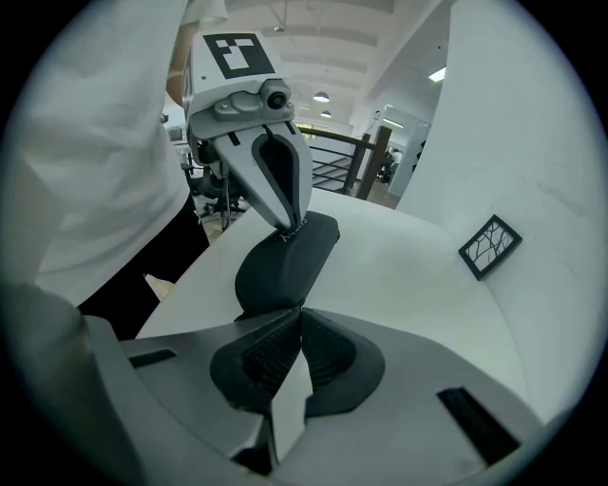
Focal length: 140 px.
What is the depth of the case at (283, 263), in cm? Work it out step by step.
True span ≈ 6.8 cm
Edges: (254, 248), (315, 280)
Span in the image = √((315 - 254)² + (280 - 248)²) = 69 px
Distance = focal length × true span / span in the image = 140 × 6.8 / 69 = 13.8 cm
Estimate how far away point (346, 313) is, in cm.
15.0
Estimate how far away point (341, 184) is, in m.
2.129
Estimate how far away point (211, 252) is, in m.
0.187
